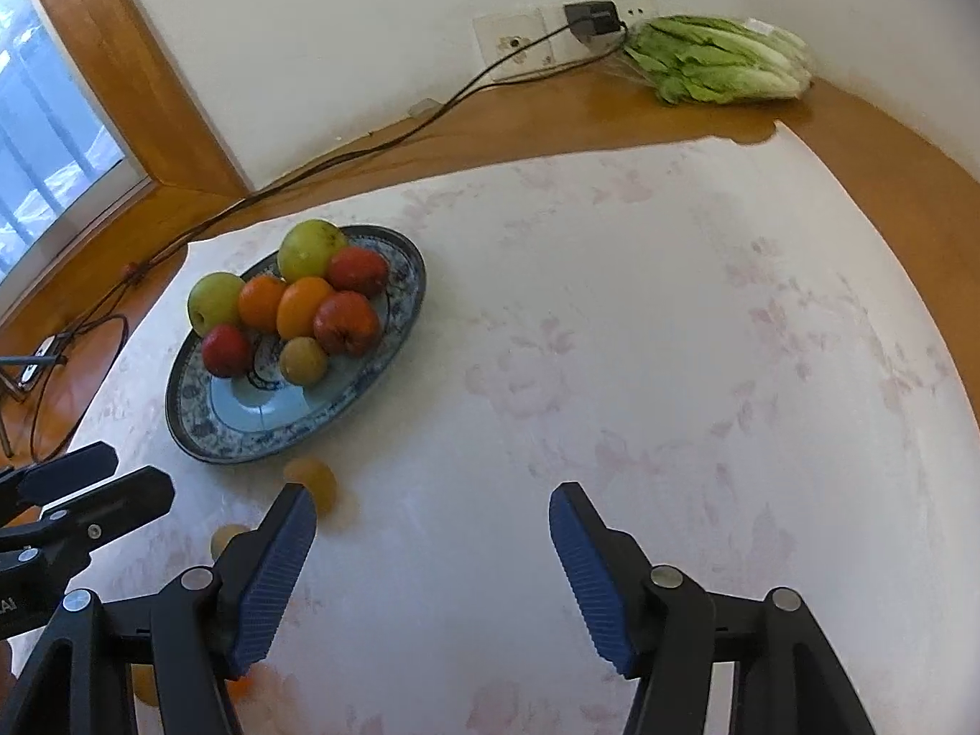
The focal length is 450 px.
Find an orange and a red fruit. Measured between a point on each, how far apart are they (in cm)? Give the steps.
Orange: at (299, 303), depth ≈ 22.3 cm
Red fruit: at (348, 325), depth ≈ 20.2 cm
Offset in the image plane ≈ 3.4 cm
Depth offset = 22.3 - 20.2 = 2.1 cm
Total distance = sqrt(offset in the image plane^2 + depth offset^2) = sqrt(3.4^2 + 2.1^2) = 4.0 cm
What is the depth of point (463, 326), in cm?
21.7
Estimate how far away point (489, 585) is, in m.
0.139
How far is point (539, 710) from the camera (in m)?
0.107
